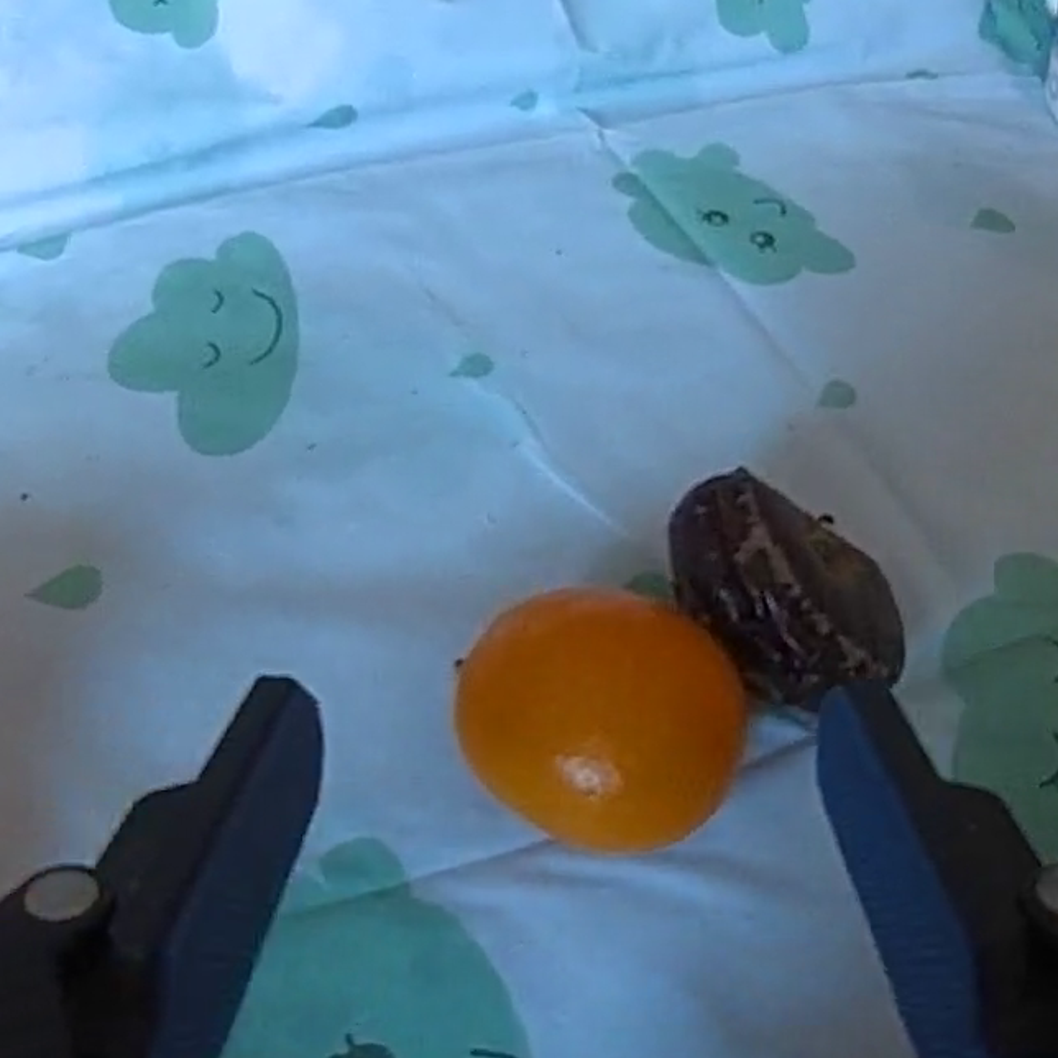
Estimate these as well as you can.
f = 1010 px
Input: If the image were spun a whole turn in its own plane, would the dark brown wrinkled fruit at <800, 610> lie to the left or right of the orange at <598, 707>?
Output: right
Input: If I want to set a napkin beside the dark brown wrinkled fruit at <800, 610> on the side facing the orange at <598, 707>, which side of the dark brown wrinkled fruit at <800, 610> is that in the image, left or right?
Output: left
